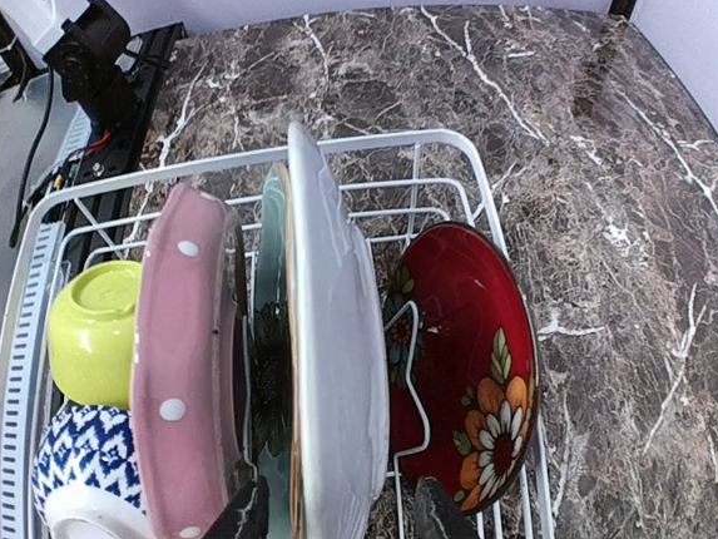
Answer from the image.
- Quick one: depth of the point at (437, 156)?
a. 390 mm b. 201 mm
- a
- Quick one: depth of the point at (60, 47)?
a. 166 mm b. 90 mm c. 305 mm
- c
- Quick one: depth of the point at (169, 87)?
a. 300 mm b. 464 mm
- b
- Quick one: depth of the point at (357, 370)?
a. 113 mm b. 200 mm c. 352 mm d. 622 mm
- a
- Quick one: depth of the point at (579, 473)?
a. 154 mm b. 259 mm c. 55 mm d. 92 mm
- b
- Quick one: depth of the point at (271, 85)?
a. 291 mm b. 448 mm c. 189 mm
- b
